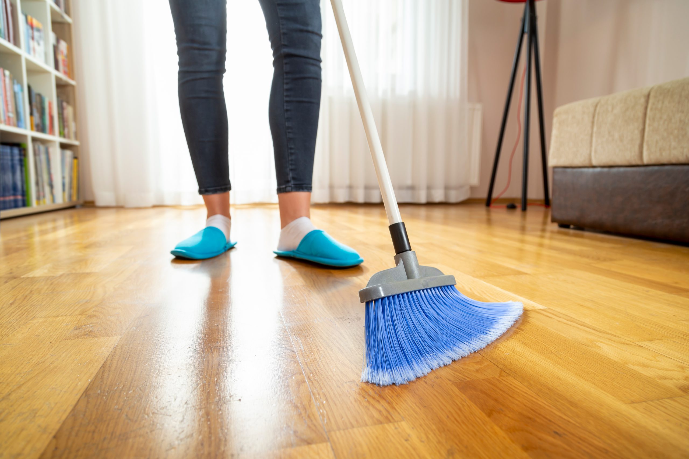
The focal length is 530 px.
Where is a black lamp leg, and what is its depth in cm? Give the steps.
Position in the image: (506, 105)
Edges: (487, 206), (527, 1)
Apparent size = sqrt((527 - 487)^2 + (206 - 1)^2) = 209 px
Physical size ≈ 117.4 cm
Depth = focal length * physical size / apparent size = 530 * 117.4 / 209 = 297.7 cm
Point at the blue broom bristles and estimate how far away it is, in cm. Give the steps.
Position in the image: (428, 332)
Edges: (365, 350), (521, 305)
Apparent size = sqrt((521 - 365)^2 + (350 - 305)^2) = 162 px
Physical size ≈ 28.4 cm
Depth = focal length * physical size / apparent size = 530 * 28.4 / 162 = 92.9 cm
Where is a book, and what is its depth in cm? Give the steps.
Position in the image: (18, 176)
Edges: (17, 145), (20, 206)
Apparent size = sqrt((20 - 17)^2 + (206 - 145)^2) = 61 px
Physical size ≈ 28.4 cm
Depth = focal length * physical size / apparent size = 530 * 28.4 / 61 = 246.8 cm
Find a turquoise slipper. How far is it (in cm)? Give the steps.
Position in the image: (323, 251)
Edges: (275, 250), (363, 259)
Apparent size = sqrt((363 - 275)^2 + (259 - 250)^2) = 88 px
Physical size ≈ 22.7 cm
Depth = focal length * physical size / apparent size = 530 * 22.7 / 88 = 136.7 cm
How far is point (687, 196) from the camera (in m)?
1.60
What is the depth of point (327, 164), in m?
3.13
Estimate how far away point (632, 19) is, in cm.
277.0
